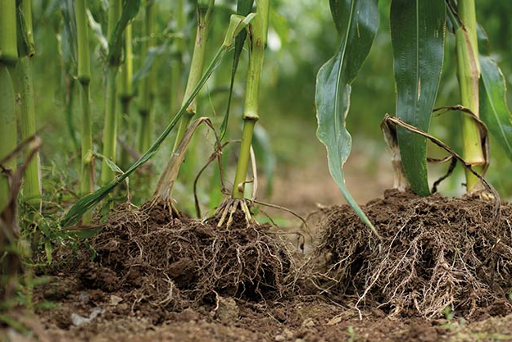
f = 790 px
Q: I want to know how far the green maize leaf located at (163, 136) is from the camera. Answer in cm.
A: 73.7 cm
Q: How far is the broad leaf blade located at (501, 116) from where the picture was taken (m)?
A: 0.856 m
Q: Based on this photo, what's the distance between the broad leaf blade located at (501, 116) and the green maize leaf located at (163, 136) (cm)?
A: 36.5 cm
